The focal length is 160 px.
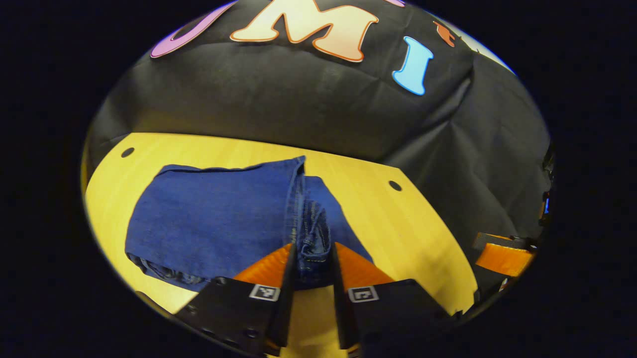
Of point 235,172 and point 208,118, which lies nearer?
point 235,172

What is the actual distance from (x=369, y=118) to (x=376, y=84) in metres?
0.117

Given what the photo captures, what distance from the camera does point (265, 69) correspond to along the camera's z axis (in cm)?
26.3

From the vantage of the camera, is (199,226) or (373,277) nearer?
(373,277)

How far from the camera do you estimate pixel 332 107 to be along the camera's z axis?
37.3 cm

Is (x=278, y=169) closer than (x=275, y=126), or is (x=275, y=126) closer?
(x=278, y=169)

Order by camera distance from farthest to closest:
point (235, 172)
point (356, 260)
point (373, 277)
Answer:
1. point (235, 172)
2. point (356, 260)
3. point (373, 277)

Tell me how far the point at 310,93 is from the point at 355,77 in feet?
0.395

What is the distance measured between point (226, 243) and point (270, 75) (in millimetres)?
386

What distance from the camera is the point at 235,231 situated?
15.6cm

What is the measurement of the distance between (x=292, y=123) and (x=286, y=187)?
248mm

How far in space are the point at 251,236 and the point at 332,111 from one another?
1.245 feet

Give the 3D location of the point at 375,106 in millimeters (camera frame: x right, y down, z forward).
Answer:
(159, -243, 375)

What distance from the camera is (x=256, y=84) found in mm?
290

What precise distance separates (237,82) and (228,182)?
286 mm

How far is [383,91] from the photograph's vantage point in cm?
33.6

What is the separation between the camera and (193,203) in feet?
0.537

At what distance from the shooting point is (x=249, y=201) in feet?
0.648

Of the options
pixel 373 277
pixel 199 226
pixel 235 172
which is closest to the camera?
pixel 373 277

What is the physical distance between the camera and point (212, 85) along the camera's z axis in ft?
0.839

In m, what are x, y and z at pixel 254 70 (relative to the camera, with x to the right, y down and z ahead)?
(-0.149, -0.296, 0.259)

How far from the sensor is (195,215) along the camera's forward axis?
0.152 m

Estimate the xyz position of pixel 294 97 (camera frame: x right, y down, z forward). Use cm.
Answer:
(-5.7, -24.0, 33.9)
